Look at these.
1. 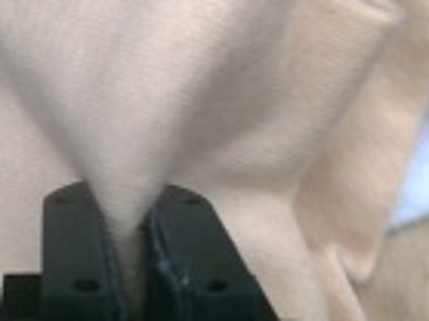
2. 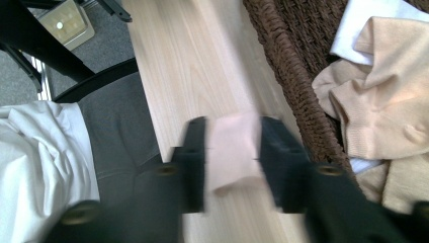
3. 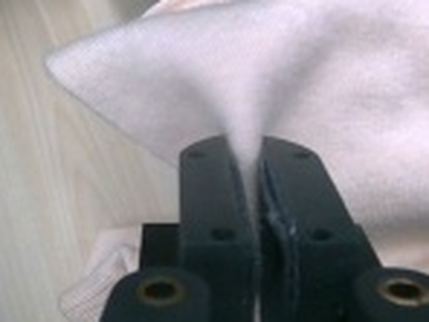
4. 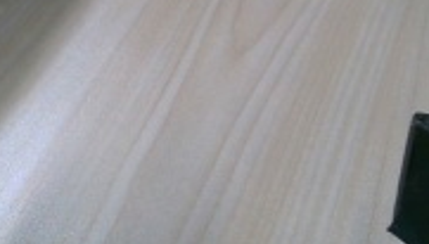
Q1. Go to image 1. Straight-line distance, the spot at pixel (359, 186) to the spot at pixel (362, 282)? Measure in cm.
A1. 2.1 cm

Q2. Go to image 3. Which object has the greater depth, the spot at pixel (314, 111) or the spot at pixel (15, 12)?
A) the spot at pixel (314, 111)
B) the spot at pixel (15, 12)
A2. B) the spot at pixel (15, 12)

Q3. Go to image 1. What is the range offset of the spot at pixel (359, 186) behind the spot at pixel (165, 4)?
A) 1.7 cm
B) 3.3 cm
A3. B) 3.3 cm

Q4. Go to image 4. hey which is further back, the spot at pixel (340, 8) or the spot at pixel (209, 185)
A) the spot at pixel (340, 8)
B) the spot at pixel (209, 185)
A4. A) the spot at pixel (340, 8)

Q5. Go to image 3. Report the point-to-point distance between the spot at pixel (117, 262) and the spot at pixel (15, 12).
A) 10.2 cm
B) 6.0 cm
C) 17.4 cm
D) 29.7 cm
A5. C) 17.4 cm

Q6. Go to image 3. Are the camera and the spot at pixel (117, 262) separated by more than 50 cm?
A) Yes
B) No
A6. B) No

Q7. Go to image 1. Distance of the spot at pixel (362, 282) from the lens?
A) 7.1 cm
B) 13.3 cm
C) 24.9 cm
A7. B) 13.3 cm

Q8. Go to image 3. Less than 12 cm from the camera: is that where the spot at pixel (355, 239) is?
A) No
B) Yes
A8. B) Yes

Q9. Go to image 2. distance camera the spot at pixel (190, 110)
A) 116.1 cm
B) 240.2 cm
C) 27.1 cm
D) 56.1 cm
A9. C) 27.1 cm

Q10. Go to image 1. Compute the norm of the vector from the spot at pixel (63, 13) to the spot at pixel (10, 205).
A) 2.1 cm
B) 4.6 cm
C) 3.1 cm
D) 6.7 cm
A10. C) 3.1 cm

